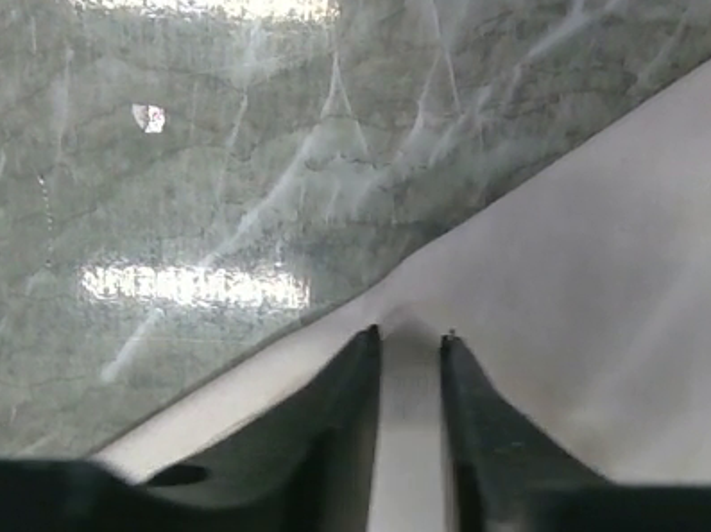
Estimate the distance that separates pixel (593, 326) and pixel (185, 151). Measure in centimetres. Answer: 10.3 centimetres
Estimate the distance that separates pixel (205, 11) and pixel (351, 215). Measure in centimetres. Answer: 5.3 centimetres
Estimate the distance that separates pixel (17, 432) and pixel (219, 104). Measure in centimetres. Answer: 9.9 centimetres
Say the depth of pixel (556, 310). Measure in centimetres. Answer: 16.4 centimetres
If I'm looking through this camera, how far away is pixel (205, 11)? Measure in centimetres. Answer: 15.1 centimetres
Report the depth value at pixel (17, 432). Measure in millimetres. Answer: 186 millimetres
